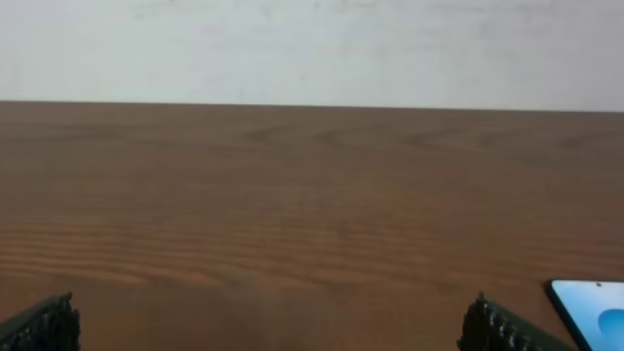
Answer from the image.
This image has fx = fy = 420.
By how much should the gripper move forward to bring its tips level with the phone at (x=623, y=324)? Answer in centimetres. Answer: 14.0
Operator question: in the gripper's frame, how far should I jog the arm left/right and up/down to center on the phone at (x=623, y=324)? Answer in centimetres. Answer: right by 24.1; down by 14.7
